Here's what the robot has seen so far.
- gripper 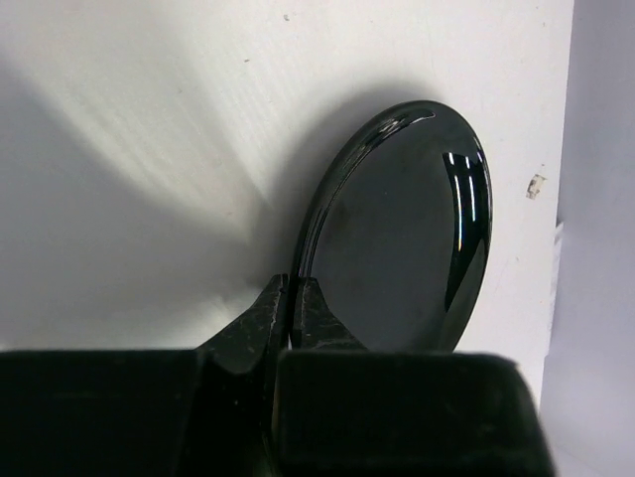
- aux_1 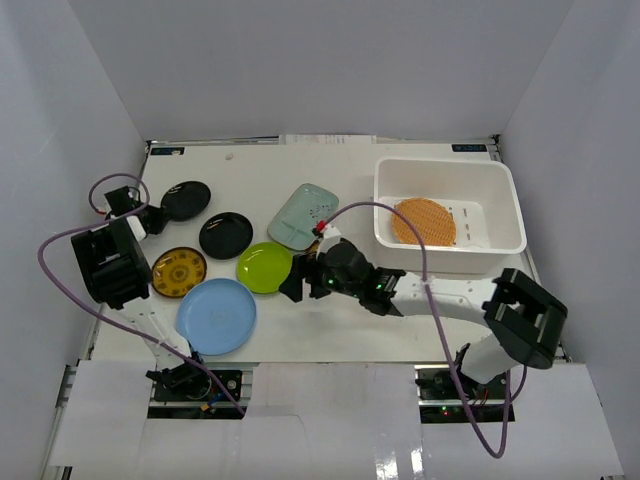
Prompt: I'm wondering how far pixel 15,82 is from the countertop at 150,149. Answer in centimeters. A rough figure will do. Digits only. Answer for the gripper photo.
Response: 3

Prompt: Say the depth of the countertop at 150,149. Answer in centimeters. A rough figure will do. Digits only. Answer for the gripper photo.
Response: 11

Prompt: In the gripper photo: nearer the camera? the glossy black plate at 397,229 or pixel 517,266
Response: glossy black plate at 397,229

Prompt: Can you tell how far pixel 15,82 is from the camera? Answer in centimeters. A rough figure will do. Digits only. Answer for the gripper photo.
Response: 9

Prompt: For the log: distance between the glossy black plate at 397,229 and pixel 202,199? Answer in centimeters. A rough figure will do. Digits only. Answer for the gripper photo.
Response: 10

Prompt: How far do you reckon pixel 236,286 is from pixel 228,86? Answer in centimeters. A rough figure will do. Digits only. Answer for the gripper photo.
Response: 7

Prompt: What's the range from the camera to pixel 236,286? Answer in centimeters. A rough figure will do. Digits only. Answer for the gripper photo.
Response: 14

